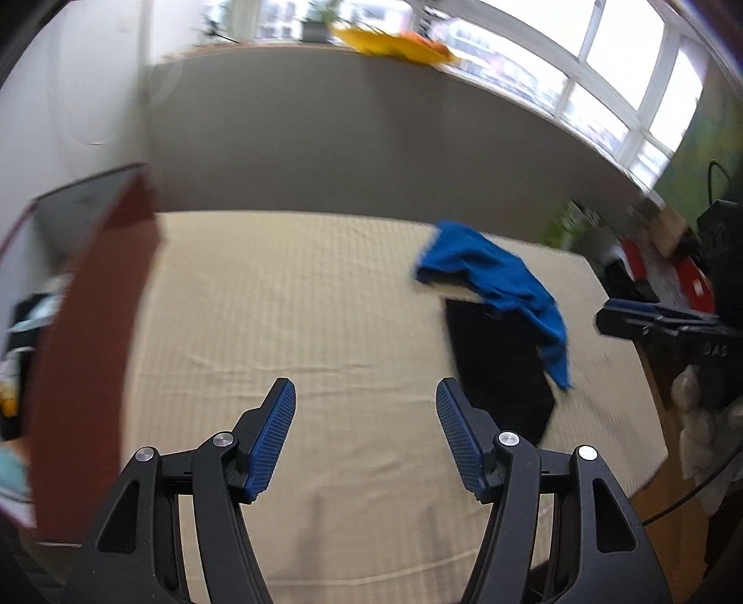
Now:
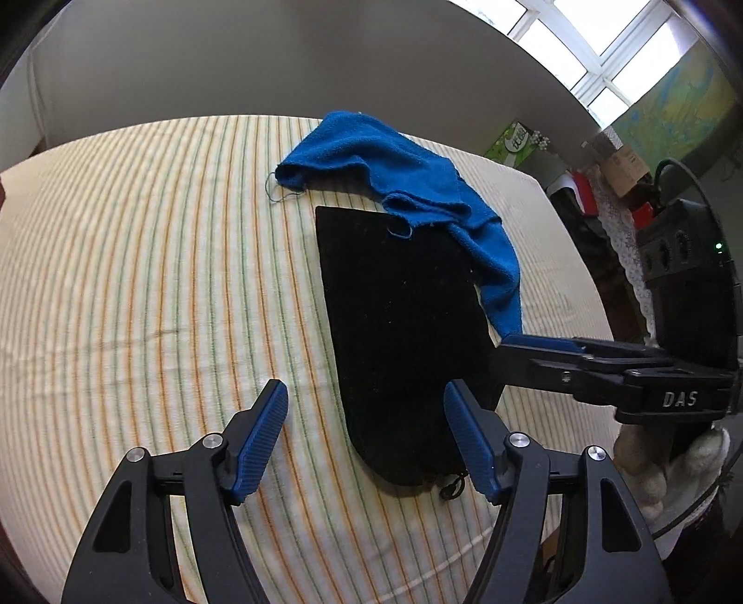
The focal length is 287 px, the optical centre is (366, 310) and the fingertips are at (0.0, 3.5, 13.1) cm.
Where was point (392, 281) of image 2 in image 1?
[491, 345]
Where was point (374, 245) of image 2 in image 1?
[478, 324]
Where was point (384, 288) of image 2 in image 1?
[486, 349]
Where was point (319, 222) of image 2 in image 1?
[447, 308]
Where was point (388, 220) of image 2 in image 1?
[486, 308]
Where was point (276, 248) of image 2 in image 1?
[419, 322]
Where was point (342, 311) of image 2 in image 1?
[465, 366]
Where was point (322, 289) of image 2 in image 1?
[449, 349]
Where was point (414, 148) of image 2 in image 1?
[497, 251]
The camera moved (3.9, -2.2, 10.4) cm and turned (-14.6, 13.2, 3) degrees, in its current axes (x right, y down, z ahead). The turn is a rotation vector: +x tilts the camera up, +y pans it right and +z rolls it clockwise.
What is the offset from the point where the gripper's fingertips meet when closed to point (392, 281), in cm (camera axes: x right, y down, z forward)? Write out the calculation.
In image 1: (491, 345)
Lens distortion: too large to triangulate
Estimated depth ~ 14.7 cm
Right of the camera = (x - centre x) * depth / focal length = (392 - 366) * 14.7 / 287 = 1.3 cm
Down from the camera = (y - centre y) * depth / focal length = (281 - 310) * 14.7 / 287 = -1.5 cm
Offset = (right, down, depth) - fingertips = (1.3, -1.5, 14.7) - (0.0, 3.5, 13.1) = (1.3, -5.0, 1.6) cm
Between the fingers? no
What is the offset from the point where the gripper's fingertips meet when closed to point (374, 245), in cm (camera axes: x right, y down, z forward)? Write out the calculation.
In image 1: (478, 324)
Lens distortion: too large to triangulate
Estimated depth ~ 15.5 cm
Right of the camera = (x - centre x) * depth / focal length = (374 - 366) * 15.5 / 287 = 0.4 cm
Down from the camera = (y - centre y) * depth / focal length = (245 - 310) * 15.5 / 287 = -3.5 cm
Offset = (right, down, depth) - fingertips = (0.4, -3.5, 15.5) - (0.0, 3.5, 13.1) = (0.4, -7.0, 2.4) cm
Between the fingers? no
